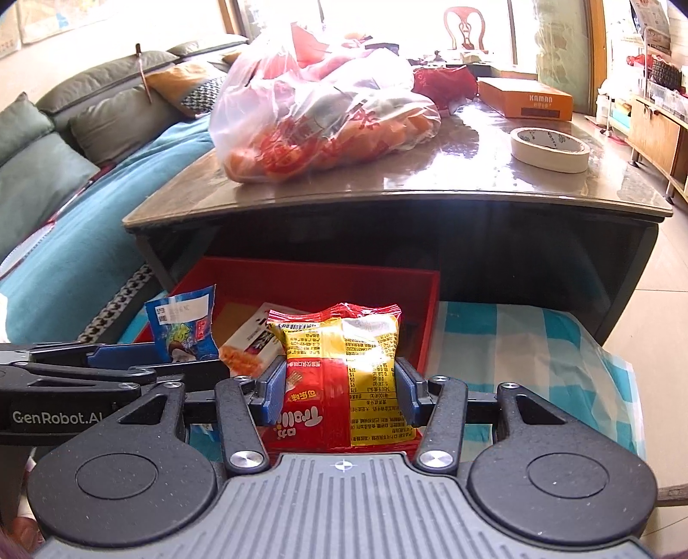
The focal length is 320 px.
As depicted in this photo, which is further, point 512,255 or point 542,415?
point 512,255

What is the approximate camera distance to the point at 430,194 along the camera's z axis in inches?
9.56

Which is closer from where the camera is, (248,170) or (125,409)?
(125,409)

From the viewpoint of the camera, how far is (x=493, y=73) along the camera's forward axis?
577 mm

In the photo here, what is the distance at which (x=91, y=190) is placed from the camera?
1.999 ft

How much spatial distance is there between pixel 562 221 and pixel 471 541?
284 millimetres

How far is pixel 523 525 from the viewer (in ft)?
0.113

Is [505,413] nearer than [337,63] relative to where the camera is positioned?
Yes

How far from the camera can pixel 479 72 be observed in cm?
61.2

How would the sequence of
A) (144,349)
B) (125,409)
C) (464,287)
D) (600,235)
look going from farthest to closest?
1. (464,287)
2. (600,235)
3. (144,349)
4. (125,409)

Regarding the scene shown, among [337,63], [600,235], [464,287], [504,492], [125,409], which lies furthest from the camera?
[337,63]

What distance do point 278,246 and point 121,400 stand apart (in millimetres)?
257

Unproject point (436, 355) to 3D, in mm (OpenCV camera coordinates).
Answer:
(90, 63, 297)

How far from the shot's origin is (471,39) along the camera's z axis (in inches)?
94.81

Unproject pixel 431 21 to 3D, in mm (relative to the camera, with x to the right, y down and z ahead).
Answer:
(913, -2775, 2369)

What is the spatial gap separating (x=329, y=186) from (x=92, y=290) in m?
0.350

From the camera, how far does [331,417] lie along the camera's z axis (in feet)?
0.394

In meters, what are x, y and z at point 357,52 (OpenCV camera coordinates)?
(0.021, -0.349, 0.378)

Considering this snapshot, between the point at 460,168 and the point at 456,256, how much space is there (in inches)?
3.29

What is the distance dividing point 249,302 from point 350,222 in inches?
7.02

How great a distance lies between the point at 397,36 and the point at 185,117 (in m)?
2.671

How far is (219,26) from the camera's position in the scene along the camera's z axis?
1.726m

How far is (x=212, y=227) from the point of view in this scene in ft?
1.073
